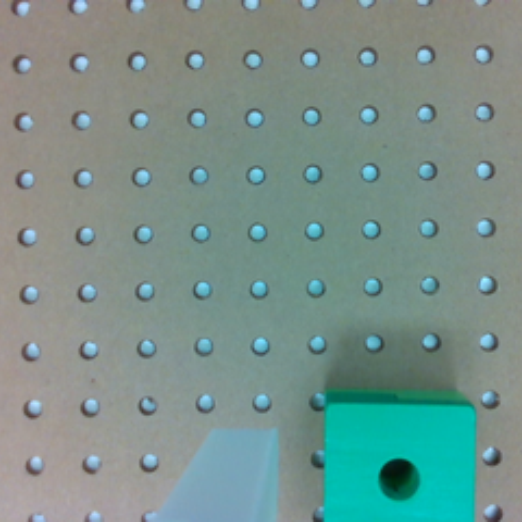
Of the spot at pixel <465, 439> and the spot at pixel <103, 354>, the spot at pixel <103, 354> is lower.
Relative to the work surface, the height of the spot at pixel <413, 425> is 31 mm.
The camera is 299 mm above the work surface.
